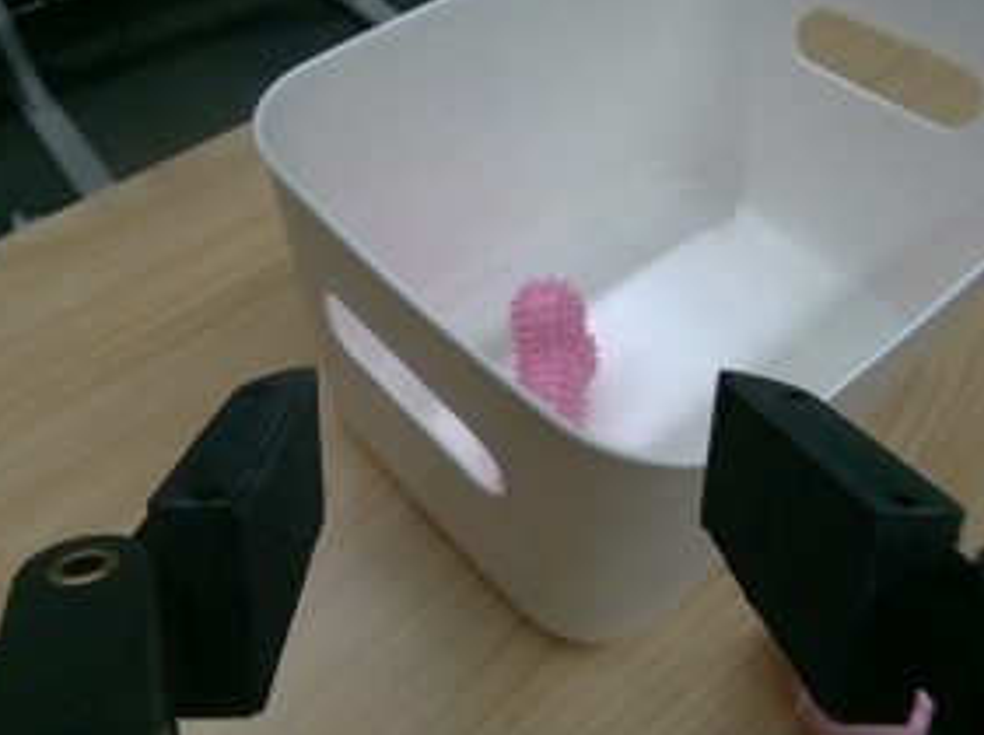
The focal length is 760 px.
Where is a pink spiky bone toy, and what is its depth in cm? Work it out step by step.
Location: (551, 337)
Edge pixels: (514, 357), (594, 348)
Span in pixels = sqrt((594 - 514)^2 + (357 - 348)^2) = 81 px
True span ≈ 3.2 cm
Depth = focal length * true span / span in pixels = 760 * 3.2 / 81 = 30.0 cm
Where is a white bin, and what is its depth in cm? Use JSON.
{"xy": [586, 131], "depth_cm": 35.2}
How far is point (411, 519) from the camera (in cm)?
30.6
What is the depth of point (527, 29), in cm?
28.9
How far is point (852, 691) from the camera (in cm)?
7.3
